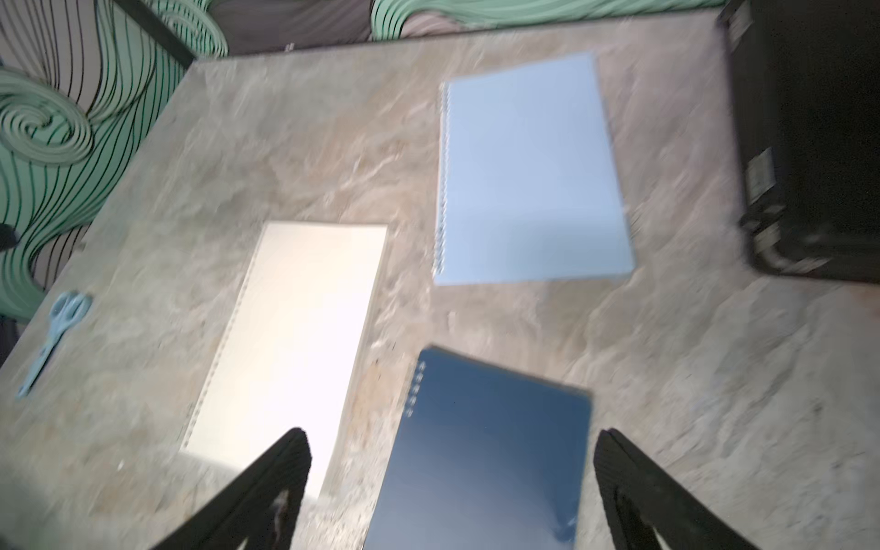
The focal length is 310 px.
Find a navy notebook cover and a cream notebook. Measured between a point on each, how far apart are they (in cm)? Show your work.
Navy notebook cover: pixel (481, 486), depth: about 25.1 cm
Cream notebook: pixel (276, 384), depth: about 32.7 cm
Difference across the image: about 21.4 cm
Depth difference = 32.7 - 25.1 = 7.6 cm
Total distance = sqrt(difference across the image^2 + depth difference^2) = sqrt(21.4^2 + 7.6^2) = 22.7 cm
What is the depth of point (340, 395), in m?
0.306
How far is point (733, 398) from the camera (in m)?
0.234
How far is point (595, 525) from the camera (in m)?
0.227
